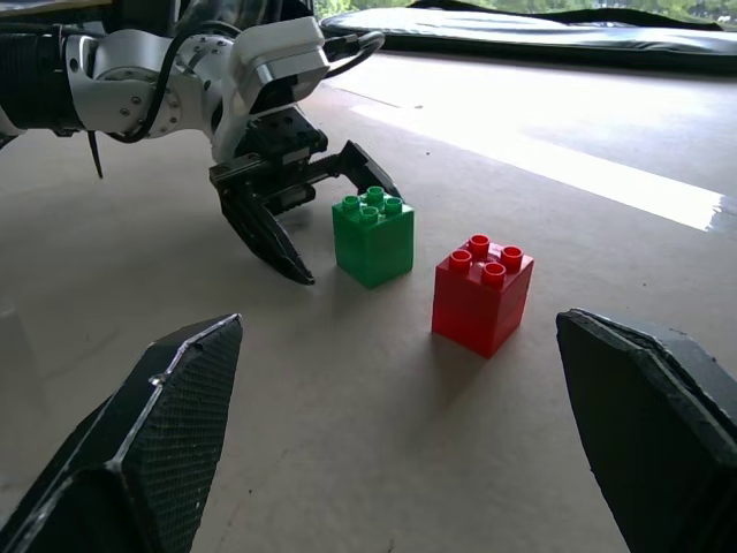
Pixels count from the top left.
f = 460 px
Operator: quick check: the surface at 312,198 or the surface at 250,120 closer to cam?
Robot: The surface at 250,120
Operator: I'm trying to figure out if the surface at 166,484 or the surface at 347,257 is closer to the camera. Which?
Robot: The surface at 166,484
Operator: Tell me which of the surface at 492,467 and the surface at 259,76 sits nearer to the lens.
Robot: The surface at 492,467
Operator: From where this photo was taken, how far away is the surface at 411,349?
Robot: 0.201 meters
